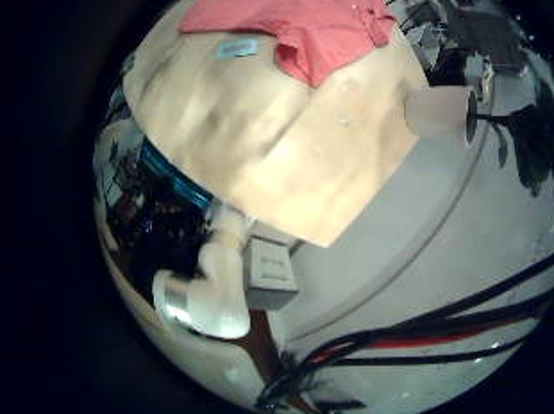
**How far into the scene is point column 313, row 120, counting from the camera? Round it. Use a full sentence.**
Point column 313, row 120 appears at a camera distance of 0.26 m.

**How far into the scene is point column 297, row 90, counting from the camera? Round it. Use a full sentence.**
Point column 297, row 90 appears at a camera distance of 0.22 m.

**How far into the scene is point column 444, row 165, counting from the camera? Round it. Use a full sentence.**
Point column 444, row 165 appears at a camera distance of 0.34 m.

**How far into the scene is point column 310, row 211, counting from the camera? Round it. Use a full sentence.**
Point column 310, row 211 appears at a camera distance of 0.39 m.

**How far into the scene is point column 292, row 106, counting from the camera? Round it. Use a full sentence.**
Point column 292, row 106 appears at a camera distance of 0.24 m.

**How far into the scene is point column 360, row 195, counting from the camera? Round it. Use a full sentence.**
Point column 360, row 195 appears at a camera distance of 0.37 m.

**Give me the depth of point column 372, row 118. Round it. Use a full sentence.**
The camera sees point column 372, row 118 at a depth of 0.24 m.

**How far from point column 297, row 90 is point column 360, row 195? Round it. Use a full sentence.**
The segment joining point column 360, row 195 and point column 297, row 90 has a length of 0.36 m.

